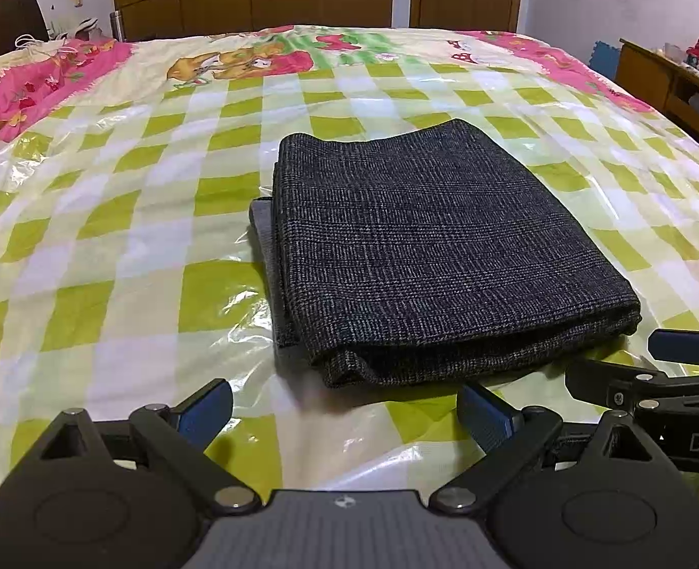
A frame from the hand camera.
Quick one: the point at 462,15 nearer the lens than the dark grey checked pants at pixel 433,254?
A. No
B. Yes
A
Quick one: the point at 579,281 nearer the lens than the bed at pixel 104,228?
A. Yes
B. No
A
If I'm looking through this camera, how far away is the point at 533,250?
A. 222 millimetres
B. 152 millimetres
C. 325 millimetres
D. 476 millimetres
A
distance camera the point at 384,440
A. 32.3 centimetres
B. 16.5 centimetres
B
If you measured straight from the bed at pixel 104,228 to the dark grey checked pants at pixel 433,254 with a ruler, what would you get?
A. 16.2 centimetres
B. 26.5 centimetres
B
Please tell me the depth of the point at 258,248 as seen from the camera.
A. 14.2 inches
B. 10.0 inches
B
